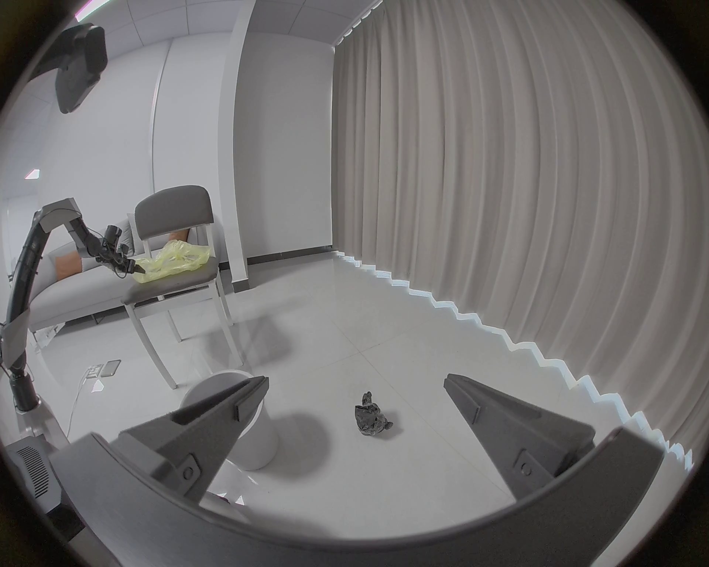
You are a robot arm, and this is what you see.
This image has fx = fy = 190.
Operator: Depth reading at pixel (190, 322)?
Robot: 1019 mm
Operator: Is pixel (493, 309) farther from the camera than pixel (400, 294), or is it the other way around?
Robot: Pixel (400, 294)
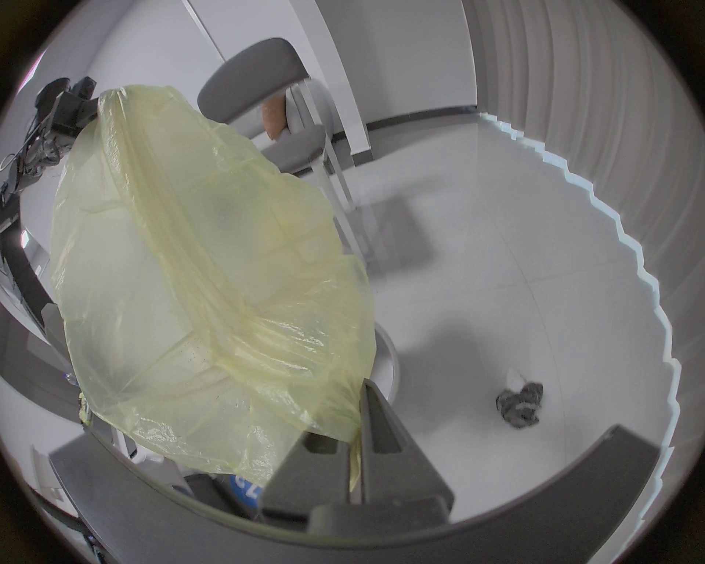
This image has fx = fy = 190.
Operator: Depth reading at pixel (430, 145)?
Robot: 1060 mm
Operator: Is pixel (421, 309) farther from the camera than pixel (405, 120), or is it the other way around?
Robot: Pixel (405, 120)
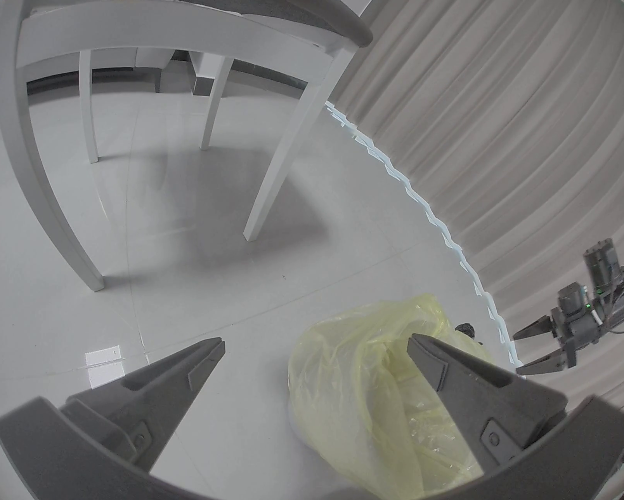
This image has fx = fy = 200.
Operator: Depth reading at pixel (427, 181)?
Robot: 1188 mm
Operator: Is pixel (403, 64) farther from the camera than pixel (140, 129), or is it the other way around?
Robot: Pixel (403, 64)
